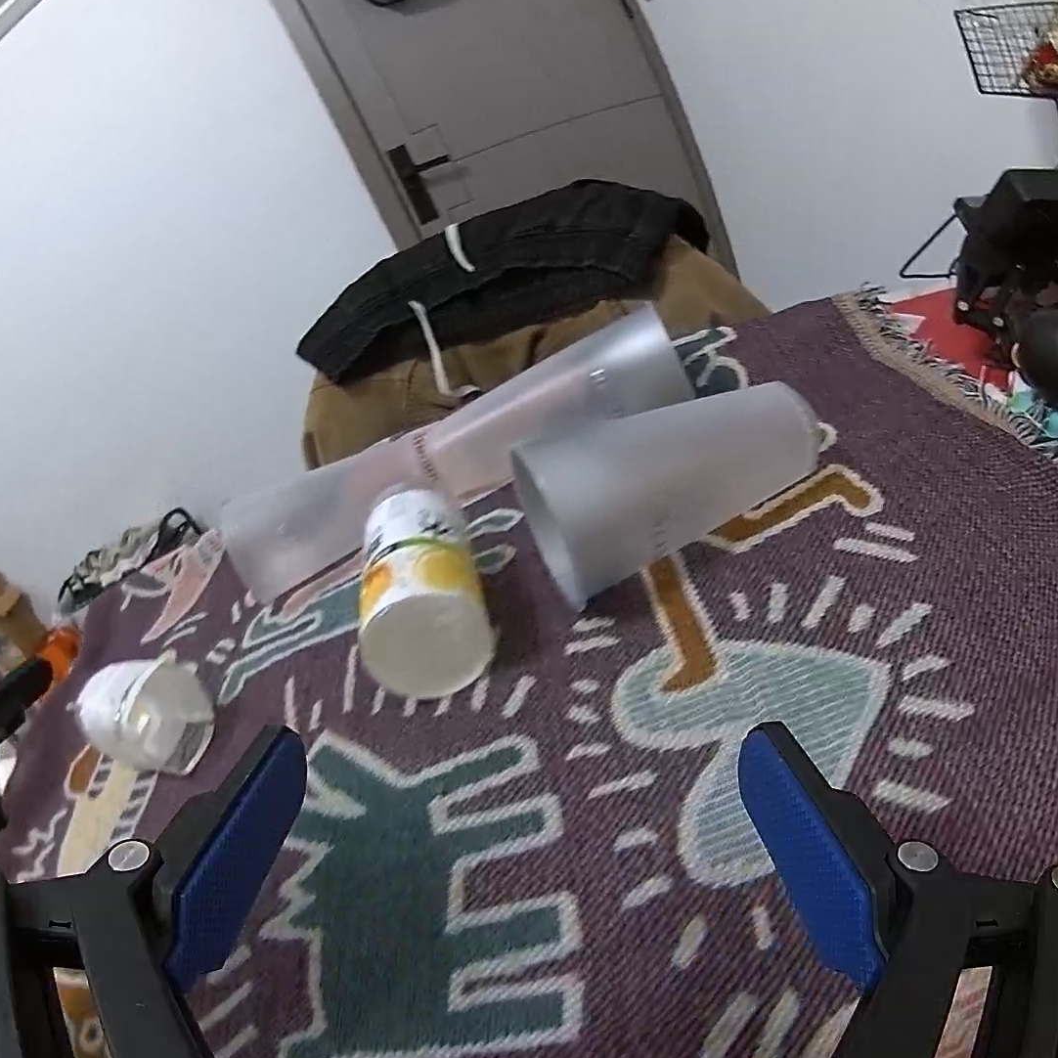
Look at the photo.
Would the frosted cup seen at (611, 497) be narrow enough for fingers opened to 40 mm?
no
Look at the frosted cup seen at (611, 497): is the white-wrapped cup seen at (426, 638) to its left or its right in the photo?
left
